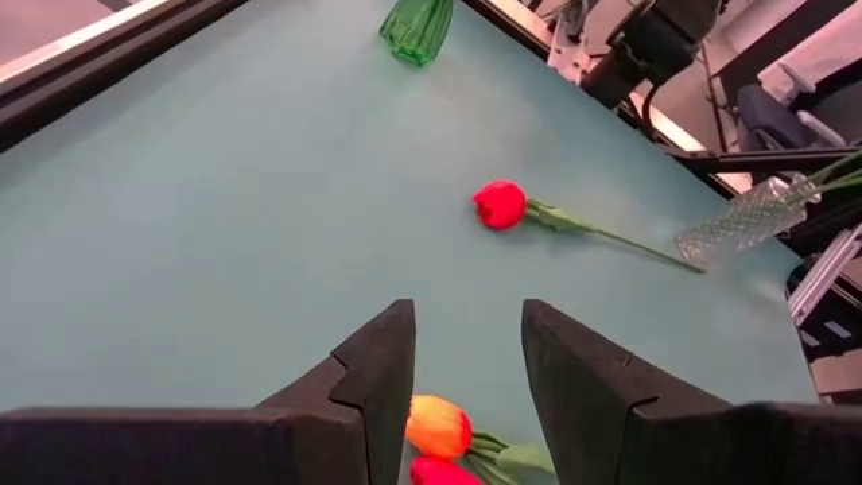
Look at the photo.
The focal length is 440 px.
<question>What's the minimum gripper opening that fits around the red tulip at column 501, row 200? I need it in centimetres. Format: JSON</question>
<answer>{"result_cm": 4.6}</answer>
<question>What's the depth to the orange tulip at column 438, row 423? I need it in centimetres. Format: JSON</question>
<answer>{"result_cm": 23.8}</answer>
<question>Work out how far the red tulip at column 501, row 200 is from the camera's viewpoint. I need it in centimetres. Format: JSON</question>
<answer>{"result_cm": 37.5}</answer>
